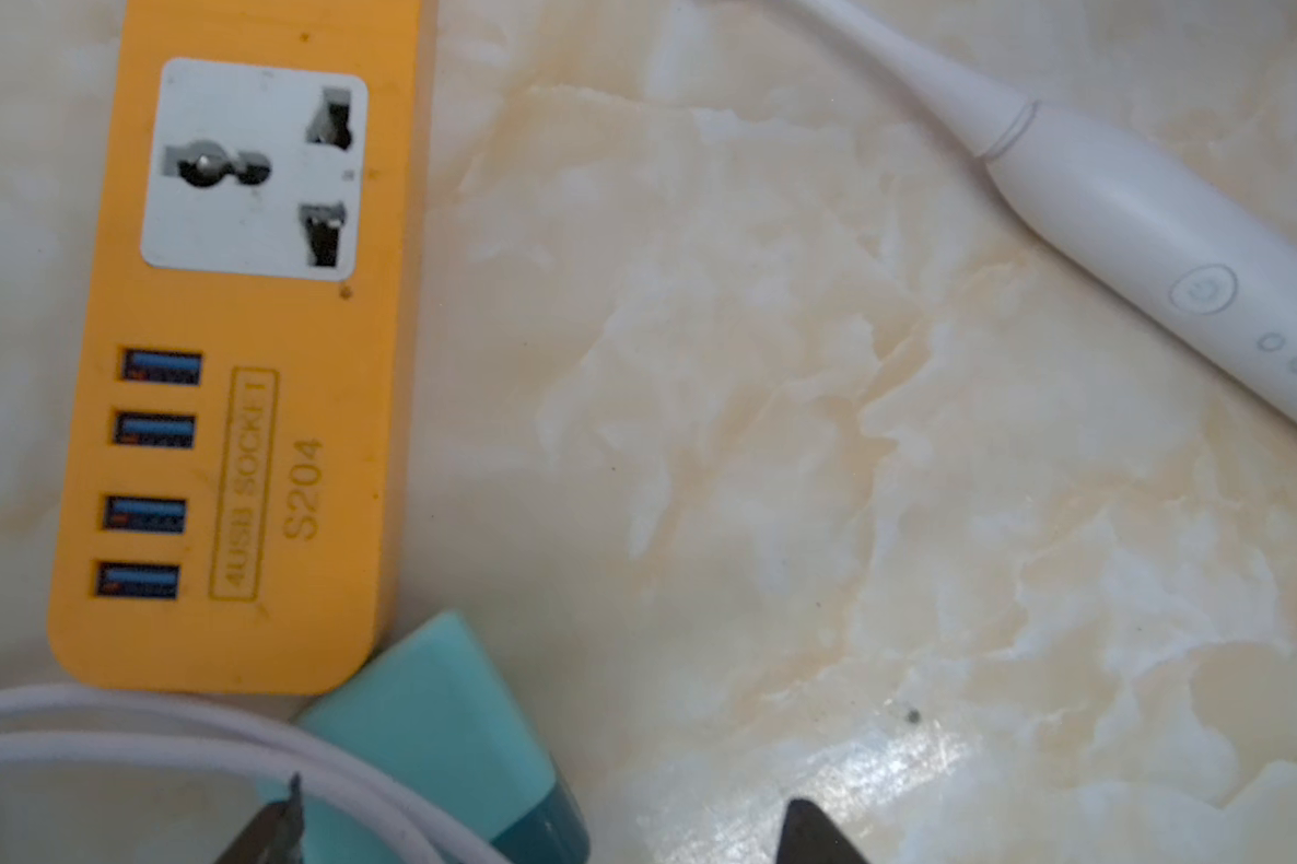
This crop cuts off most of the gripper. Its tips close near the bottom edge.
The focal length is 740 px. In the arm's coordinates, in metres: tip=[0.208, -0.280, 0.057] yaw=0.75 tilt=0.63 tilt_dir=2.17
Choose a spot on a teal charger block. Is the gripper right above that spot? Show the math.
Teal charger block: pixel (441, 789)
Where the gripper would land: (527, 786)
Offset right in the image ≈ -0.013 m
Offset up in the image ≈ 0.000 m
Image right, in the arm's axes = (cos(yaw), sin(yaw)) = (cos(0.75), sin(0.75)) = (0.732, 0.682)
Image up, in the arm's axes = (-sin(yaw), cos(yaw)) = (-0.682, 0.732)
Move = offset right · image right + offset up · image up = -0.013 · (0.732, 0.682) + 0.000 · (-0.682, 0.732) = (-0.010, -0.009) m
Goal = tip + move = (0.208, -0.280) + (-0.010, -0.009) = (0.198, -0.289) m
Distance to move = √((-0.010)² + (-0.009)²) = 0.013 m
Lined up (within 0.02 m)? 0.013 < 0.02, so yes
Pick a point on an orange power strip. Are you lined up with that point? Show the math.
Orange power strip: pixel (240, 266)
Where the gripper would land: (527, 786)
Offset right in the image ≈ -0.047 m
Offset up in the image ≈ 0.078 m
Image right, in the arm's axes = (cos(yaw), sin(yaw)) = (cos(0.75), sin(0.75)) = (0.732, 0.682)
Image up, in the arm's axes = (-sin(yaw), cos(yaw)) = (-0.682, 0.732)
Move = offset right · image right + offset up · image up = -0.047 · (0.732, 0.682) + 0.078 · (-0.682, 0.732) = (-0.088, 0.025) m
Goal = tip + move = (0.208, -0.280) + (-0.088, 0.025) = (0.120, -0.255) m
Distance to move = √((-0.088)² + 0.025²) = 0.091 m
Lined up (within 0.02 m)? 0.091 ≥ 0.02, so no
